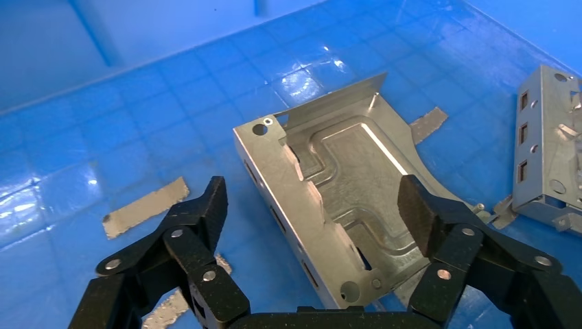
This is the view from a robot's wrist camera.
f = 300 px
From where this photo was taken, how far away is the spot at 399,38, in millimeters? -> About 361 millimeters.
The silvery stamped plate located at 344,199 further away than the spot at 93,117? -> No
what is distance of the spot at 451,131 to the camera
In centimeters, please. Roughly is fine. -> The spot at 451,131 sits about 29 centimeters away.
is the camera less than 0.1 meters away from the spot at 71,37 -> No
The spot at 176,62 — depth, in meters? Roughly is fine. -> About 0.33 meters.
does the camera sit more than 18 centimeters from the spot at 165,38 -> Yes
